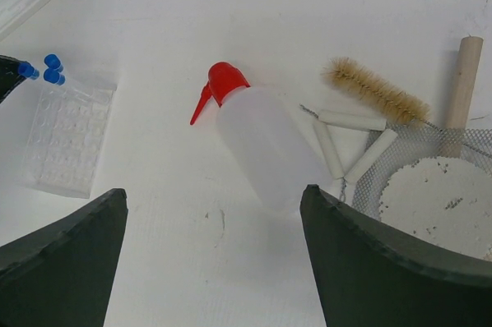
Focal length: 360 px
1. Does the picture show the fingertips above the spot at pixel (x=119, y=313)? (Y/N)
Y
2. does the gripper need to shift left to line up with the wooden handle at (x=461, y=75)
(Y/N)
N
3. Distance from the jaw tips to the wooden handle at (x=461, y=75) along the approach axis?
13.5 cm
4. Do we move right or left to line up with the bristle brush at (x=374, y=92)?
Right
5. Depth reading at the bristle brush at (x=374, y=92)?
29.9 cm
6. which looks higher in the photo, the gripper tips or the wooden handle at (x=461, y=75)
The wooden handle at (x=461, y=75)
